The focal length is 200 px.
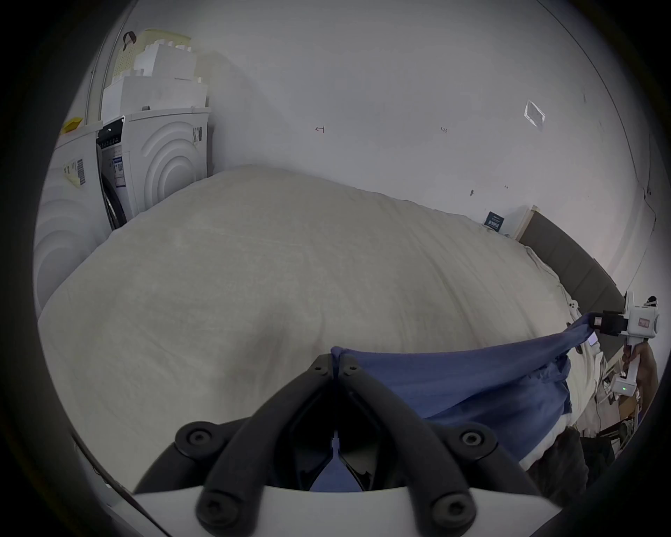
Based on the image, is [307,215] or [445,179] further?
[445,179]

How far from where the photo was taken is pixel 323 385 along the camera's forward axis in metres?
0.079

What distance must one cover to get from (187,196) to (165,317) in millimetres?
487

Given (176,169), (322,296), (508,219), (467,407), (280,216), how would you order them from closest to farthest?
1. (467,407)
2. (322,296)
3. (280,216)
4. (176,169)
5. (508,219)

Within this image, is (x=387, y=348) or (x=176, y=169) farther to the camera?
(x=176, y=169)

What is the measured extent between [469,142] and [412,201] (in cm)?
52.3

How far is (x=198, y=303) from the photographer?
25.1 cm

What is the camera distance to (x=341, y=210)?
0.620m

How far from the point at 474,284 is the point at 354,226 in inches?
14.78

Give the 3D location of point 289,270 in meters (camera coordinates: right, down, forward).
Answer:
(-0.084, 0.002, 0.352)

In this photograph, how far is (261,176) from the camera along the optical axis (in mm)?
778

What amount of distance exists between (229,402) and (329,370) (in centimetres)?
16.8

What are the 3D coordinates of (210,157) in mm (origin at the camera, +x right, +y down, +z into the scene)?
(-747, -666, 907)

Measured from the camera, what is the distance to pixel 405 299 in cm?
35.9

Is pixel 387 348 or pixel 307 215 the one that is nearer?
pixel 387 348

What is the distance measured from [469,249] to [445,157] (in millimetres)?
620

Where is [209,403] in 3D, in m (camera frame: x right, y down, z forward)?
(-0.140, 0.149, 0.158)

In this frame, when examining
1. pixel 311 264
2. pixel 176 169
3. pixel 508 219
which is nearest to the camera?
pixel 311 264

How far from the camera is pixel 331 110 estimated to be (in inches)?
31.07

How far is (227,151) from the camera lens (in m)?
0.899

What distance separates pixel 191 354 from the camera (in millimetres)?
192

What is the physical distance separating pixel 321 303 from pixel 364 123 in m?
0.961

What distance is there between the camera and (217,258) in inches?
13.03
